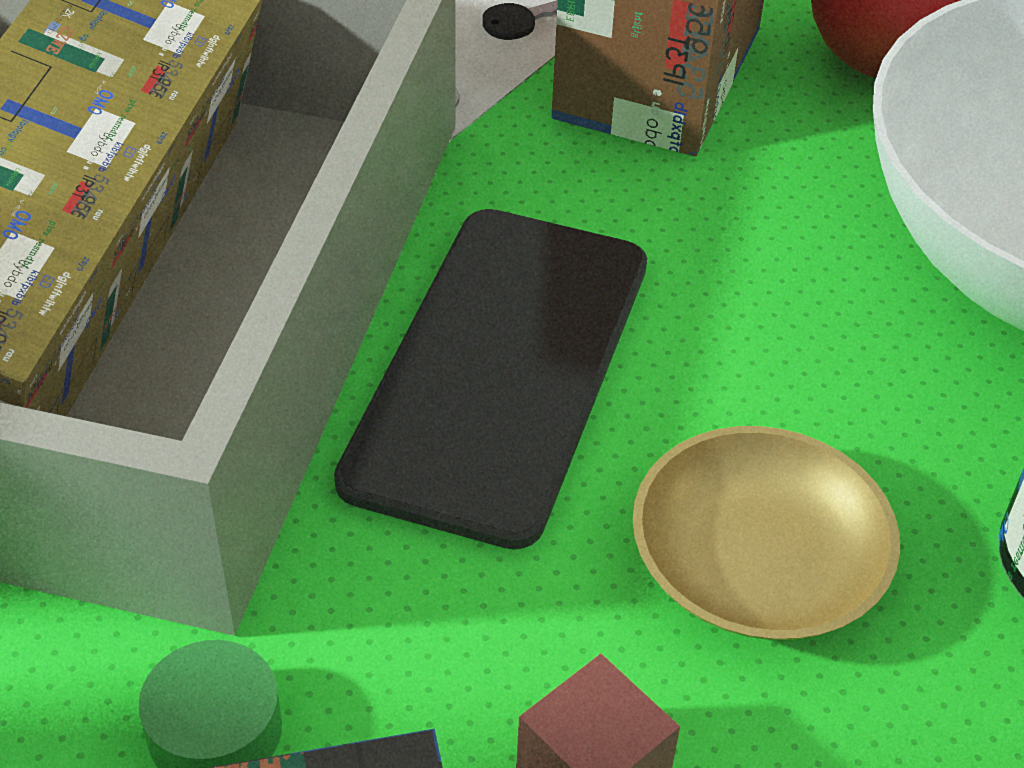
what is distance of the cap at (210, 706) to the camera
Looks like 47.0 cm.
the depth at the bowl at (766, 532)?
Roughly 53.6 cm from the viewpoint.
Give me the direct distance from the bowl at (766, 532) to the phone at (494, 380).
Somewhere around 10.9 cm.
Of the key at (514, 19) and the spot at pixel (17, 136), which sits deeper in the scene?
Probably the key at (514, 19).
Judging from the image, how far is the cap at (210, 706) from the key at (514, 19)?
About 37.1 cm.
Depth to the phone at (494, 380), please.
That's 57.3 cm.
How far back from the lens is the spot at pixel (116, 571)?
Roughly 49.6 cm.
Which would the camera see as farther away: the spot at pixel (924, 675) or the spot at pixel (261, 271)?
That would be the spot at pixel (261, 271).
